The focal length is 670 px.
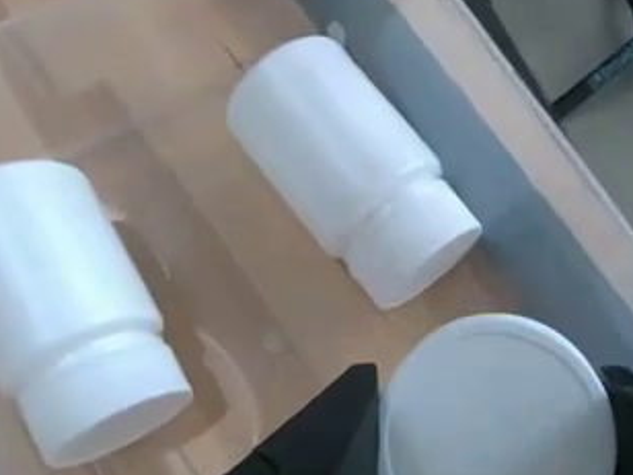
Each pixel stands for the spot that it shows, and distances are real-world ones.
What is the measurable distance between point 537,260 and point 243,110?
86 mm

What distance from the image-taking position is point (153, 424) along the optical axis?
176mm

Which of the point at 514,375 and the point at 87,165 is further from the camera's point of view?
the point at 87,165

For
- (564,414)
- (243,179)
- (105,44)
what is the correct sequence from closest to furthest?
(564,414), (243,179), (105,44)

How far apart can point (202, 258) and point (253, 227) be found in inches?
0.69

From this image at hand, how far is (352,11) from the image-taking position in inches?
8.63

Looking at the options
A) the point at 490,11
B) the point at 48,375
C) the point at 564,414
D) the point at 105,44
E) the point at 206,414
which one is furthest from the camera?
the point at 490,11

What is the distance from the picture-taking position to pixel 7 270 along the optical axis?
0.163m

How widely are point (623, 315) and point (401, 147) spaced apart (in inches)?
2.61

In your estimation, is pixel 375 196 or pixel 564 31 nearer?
pixel 375 196

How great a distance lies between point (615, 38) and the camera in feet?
3.882

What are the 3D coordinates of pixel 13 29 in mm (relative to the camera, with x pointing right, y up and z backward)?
(-96, 67, -240)

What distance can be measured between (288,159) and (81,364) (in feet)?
0.226

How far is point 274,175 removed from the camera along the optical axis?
182 millimetres

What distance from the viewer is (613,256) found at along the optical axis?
0.138 meters

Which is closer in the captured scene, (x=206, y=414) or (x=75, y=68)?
(x=206, y=414)

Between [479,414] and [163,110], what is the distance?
169mm

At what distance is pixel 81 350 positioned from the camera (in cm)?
15.7

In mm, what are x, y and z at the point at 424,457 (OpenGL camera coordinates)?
(14, -29, -86)

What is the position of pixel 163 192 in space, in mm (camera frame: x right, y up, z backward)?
(-45, 13, -216)

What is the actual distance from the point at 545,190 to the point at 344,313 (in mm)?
73

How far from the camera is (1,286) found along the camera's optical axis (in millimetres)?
162

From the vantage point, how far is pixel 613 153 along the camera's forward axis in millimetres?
1107
